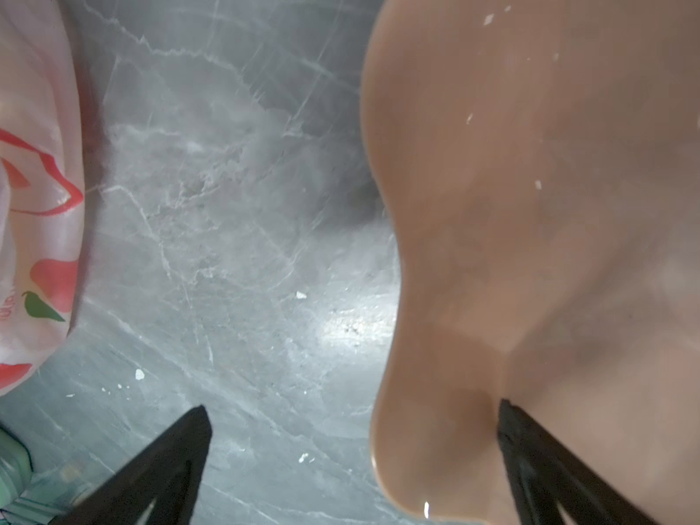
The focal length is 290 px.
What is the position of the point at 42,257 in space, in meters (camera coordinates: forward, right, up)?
(0.182, -0.189, 0.003)

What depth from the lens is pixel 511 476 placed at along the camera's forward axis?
0.089m

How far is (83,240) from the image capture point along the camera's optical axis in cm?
20.9

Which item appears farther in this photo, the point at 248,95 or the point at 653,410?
the point at 248,95

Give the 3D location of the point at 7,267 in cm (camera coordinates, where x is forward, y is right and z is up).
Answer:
(16.0, -18.5, -0.2)

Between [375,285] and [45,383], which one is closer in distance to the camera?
[375,285]

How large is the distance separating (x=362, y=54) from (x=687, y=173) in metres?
0.109

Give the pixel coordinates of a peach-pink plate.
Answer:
(550,228)

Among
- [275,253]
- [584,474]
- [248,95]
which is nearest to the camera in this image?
[584,474]

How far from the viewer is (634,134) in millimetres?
84

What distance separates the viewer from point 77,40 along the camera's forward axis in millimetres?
156

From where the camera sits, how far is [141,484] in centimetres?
6.6

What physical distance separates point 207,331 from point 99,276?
9.9 cm

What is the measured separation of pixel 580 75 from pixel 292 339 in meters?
0.161

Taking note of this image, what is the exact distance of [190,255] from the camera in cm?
17.7

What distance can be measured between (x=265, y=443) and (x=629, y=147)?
0.241 meters

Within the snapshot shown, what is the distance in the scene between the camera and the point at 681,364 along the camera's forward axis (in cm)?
9.6

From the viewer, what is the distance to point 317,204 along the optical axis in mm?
137
